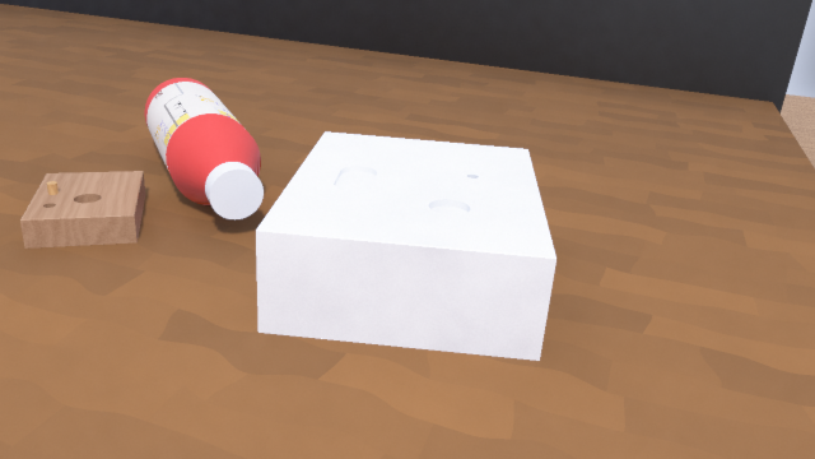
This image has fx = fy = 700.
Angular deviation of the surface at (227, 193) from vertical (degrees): 0
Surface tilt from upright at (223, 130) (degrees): 66
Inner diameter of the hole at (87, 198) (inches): 0.6
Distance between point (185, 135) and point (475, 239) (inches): 8.2
